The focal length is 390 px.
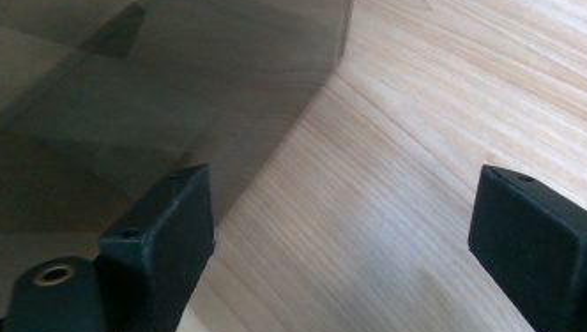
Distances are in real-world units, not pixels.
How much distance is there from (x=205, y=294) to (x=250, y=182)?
1.74 inches

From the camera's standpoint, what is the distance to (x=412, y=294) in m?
0.124

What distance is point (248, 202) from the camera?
0.481 ft

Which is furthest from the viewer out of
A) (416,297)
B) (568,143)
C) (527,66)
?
(527,66)

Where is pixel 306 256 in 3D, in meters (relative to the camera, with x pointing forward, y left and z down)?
(0.134, -0.005, 0.032)

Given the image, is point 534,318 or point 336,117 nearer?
point 534,318

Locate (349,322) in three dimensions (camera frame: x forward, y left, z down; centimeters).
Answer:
(12.2, -1.8, 5.0)

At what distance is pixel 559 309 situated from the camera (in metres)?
0.068

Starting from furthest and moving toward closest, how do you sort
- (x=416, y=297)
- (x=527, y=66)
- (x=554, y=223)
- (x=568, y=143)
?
(x=527, y=66), (x=568, y=143), (x=416, y=297), (x=554, y=223)

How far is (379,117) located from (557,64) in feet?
0.276

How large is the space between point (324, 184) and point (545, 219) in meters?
0.084

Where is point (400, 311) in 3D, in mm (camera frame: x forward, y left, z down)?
(122, -35, 47)

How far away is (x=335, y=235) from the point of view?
0.137 meters

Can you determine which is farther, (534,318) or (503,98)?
(503,98)

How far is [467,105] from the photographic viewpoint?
0.522 feet

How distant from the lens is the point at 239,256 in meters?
0.136

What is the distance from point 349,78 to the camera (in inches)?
6.80

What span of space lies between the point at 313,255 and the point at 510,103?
0.104 metres

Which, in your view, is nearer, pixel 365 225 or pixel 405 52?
pixel 365 225

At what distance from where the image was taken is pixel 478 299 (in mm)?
121

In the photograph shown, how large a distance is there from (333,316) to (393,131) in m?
0.077

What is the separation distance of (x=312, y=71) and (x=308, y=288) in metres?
0.098

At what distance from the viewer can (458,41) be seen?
178mm
